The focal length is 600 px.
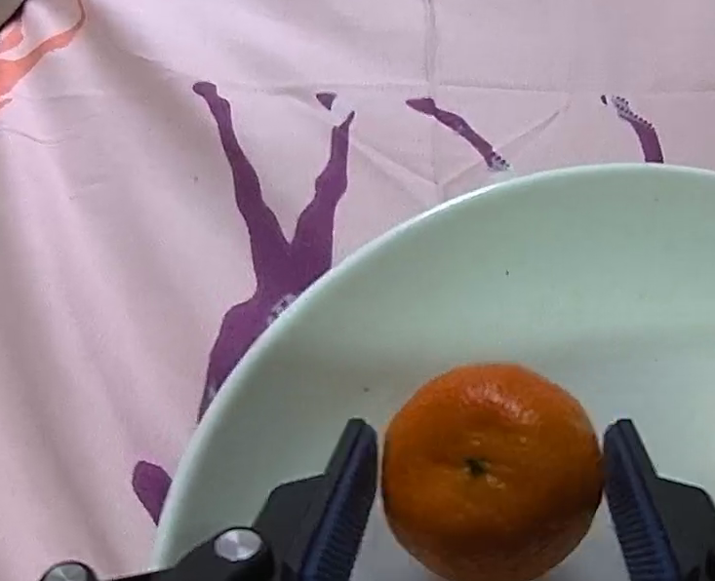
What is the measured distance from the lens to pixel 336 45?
23.6 centimetres

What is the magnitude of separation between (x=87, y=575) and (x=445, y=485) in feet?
0.20

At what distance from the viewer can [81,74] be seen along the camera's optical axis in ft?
0.83

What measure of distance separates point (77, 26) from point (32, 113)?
0.205 feet

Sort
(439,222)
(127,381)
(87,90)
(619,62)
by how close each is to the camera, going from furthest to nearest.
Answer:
1. (87,90)
2. (619,62)
3. (127,381)
4. (439,222)

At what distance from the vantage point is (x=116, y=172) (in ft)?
0.72

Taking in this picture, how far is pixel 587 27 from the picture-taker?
22.9cm

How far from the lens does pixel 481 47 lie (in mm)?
228

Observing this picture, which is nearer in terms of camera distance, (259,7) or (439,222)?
(439,222)

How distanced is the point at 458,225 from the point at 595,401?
6.0cm

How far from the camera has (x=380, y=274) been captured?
148mm

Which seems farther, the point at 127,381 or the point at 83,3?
the point at 83,3

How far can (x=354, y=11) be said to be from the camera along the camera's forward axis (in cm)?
24.6

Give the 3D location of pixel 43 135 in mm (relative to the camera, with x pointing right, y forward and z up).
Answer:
(-142, 234, 65)

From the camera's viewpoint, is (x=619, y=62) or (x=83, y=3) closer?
(x=619, y=62)

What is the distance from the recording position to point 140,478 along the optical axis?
0.519ft

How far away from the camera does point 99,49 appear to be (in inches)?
10.08

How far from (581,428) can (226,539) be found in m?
0.07

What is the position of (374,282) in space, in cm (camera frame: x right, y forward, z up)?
(0.4, 14.8, 0.2)

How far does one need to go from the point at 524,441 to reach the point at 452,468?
1.3 cm

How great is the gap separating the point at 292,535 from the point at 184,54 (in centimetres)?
21.4

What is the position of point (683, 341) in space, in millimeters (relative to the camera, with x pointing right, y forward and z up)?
(91, 151, -15)

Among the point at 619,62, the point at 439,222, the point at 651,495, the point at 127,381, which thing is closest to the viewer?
the point at 651,495
